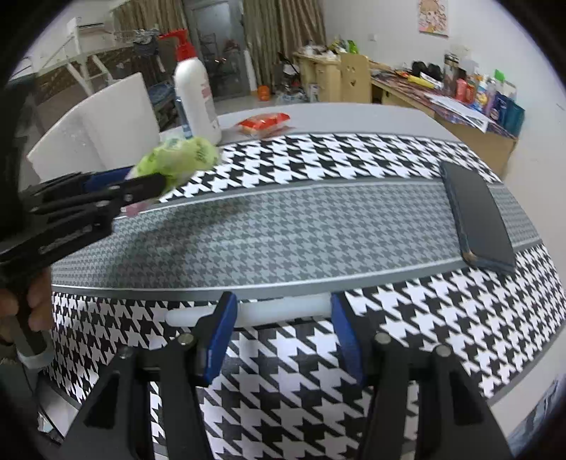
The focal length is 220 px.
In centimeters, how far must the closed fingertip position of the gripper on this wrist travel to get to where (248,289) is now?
3.5

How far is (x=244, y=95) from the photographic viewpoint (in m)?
3.095

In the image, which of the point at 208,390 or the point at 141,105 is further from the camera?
the point at 141,105

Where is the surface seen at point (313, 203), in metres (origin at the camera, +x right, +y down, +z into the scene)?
(0.028, -0.035, 0.199)

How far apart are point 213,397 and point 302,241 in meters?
0.133

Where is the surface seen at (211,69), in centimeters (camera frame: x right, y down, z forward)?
(-120.5, -288.3, 263.6)

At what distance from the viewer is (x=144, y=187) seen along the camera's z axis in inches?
5.14

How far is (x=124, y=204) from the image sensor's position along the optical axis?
0.116 meters

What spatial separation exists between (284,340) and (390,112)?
464 millimetres

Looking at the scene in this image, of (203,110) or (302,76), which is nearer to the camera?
(203,110)

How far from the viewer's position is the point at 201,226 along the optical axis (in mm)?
196

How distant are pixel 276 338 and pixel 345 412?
6.6 centimetres

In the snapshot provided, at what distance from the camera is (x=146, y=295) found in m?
0.154

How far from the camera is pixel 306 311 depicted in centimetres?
12.9

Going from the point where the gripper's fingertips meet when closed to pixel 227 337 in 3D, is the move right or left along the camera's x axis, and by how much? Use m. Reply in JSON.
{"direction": "left", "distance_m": 0.027}

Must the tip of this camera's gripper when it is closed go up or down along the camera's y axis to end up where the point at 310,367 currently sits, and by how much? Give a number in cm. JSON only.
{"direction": "down", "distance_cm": 3.9}

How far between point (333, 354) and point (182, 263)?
0.138 metres

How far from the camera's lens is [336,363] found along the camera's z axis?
4.51 inches

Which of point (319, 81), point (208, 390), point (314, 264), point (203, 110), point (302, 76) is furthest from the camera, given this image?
point (302, 76)

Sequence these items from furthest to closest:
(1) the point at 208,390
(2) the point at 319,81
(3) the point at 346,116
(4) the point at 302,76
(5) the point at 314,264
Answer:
(4) the point at 302,76
(2) the point at 319,81
(3) the point at 346,116
(5) the point at 314,264
(1) the point at 208,390

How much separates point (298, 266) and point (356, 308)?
5.2 cm

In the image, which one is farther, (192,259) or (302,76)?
(302,76)

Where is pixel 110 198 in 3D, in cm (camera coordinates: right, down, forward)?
(-10.6, -2.6, 10.0)

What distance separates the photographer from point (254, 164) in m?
0.252

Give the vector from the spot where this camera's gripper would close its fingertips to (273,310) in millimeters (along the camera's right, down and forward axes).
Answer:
(-7, 6, 0)

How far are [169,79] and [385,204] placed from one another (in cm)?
385.8

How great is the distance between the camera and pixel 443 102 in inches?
18.59
